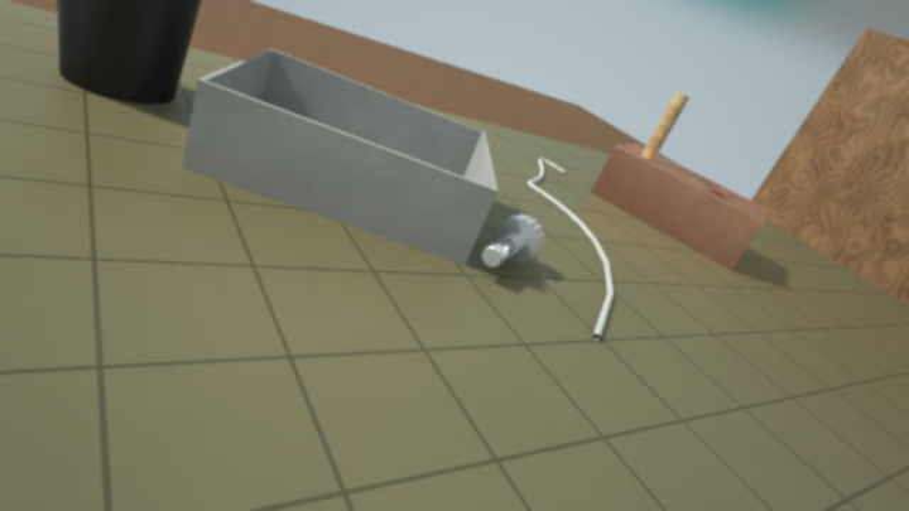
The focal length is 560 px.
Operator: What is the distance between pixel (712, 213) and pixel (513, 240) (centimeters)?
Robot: 23.9 centimetres.
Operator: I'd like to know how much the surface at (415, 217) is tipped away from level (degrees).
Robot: 90 deg.
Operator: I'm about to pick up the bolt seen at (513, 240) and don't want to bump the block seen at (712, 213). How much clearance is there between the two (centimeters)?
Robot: 20.7 centimetres.
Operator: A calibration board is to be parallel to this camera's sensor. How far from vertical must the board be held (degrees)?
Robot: 25 deg.
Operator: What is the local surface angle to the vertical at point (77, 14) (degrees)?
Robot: 5 deg.
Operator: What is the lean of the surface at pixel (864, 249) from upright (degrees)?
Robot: 0 deg.
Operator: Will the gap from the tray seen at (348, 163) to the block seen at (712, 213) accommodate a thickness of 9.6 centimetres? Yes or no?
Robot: Yes.
